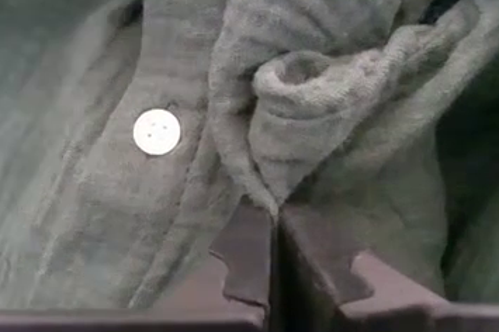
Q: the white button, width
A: 1.2 cm.
